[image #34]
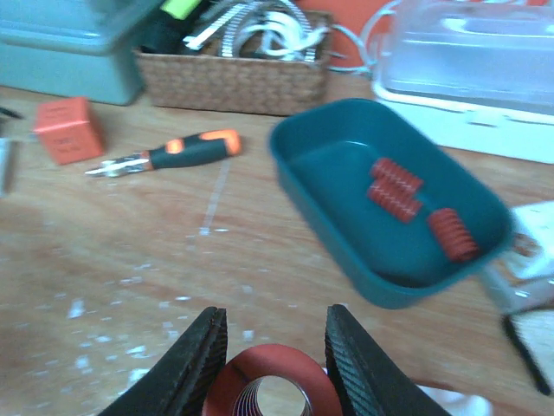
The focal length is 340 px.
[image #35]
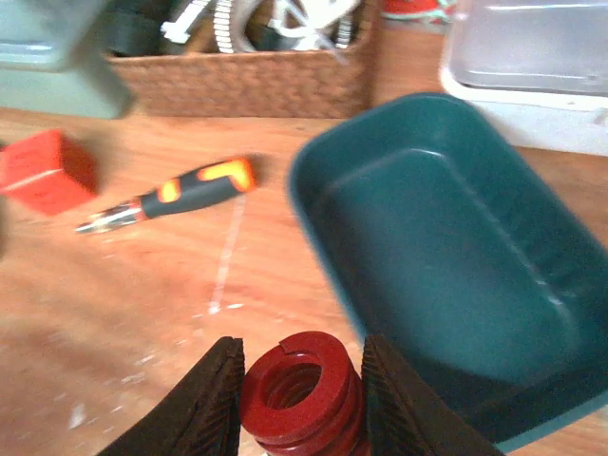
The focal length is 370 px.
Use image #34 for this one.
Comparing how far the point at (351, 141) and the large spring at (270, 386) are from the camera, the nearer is the large spring at (270, 386).
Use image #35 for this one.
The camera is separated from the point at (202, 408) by 6.2 cm.
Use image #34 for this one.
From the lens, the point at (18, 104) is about 51.6 cm away.
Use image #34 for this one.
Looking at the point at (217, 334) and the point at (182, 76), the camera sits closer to the point at (217, 334).
